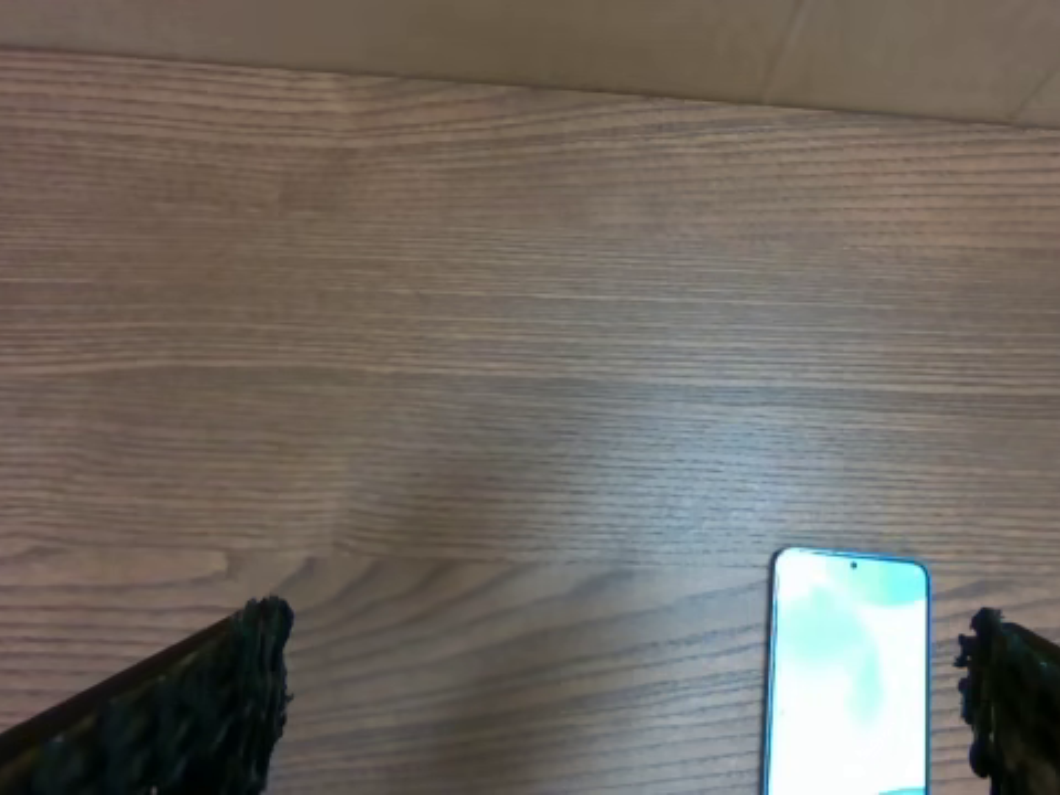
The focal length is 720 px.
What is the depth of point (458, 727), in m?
0.321
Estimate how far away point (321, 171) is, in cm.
37.5
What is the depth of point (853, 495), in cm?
35.8
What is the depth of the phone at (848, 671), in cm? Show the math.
Actual span: about 7.5 cm
Endpoints: (769, 671), (928, 671)
Span in pixels = 928 - 769 = 159 px
Distance = focal length * actual span / span in pixels = 720 * 7.5 / 159 = 34.0 cm
